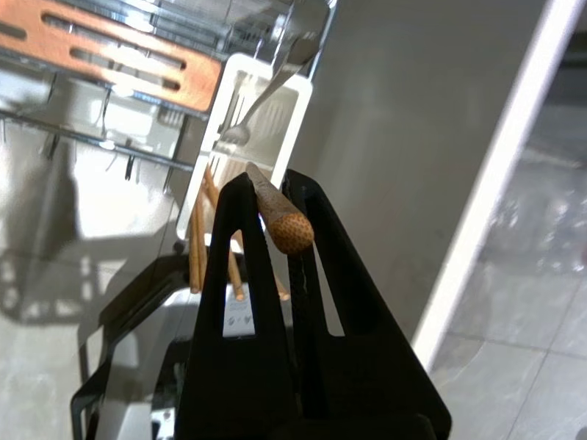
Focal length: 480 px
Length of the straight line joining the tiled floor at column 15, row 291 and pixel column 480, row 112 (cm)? 94.0
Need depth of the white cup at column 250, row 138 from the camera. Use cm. 42.9
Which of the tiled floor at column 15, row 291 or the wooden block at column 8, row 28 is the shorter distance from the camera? wooden block
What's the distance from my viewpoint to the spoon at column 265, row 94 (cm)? 40.6
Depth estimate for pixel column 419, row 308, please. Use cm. 26.4
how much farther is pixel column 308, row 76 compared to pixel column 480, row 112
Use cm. 14.0
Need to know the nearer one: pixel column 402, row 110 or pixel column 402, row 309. pixel column 402, row 309
